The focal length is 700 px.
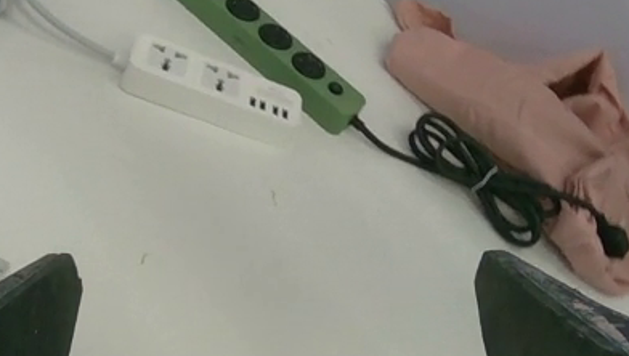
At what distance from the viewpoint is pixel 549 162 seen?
703 millimetres

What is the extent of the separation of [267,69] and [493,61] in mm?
263

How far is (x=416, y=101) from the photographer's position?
30.47 inches

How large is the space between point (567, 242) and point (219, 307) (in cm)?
36.5

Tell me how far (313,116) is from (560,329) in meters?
0.576

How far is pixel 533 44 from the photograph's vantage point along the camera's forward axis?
0.868 meters

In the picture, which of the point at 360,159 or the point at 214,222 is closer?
the point at 214,222

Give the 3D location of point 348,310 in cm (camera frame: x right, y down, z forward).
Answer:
(2.6, 10.4, 54.9)

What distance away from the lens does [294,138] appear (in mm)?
647

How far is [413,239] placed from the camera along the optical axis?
63.5 cm

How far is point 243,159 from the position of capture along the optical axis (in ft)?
1.969

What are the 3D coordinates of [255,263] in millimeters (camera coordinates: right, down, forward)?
(-46, 66, 537)

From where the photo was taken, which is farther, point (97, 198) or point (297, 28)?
point (297, 28)

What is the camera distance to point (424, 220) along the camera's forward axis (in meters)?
0.656

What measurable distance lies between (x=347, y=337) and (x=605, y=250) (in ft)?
1.009

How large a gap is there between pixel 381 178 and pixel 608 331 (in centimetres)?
56.9

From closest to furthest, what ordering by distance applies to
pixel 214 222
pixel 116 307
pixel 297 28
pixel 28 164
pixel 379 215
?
pixel 116 307 → pixel 28 164 → pixel 214 222 → pixel 379 215 → pixel 297 28

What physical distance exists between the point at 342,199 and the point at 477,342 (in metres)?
0.167

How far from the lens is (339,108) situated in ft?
2.171

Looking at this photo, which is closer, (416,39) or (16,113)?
(16,113)

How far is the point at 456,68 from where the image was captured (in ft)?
2.506

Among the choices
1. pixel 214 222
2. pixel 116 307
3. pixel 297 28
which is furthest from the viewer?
pixel 297 28

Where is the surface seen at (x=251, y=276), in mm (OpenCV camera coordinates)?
(-49, 75, 528)
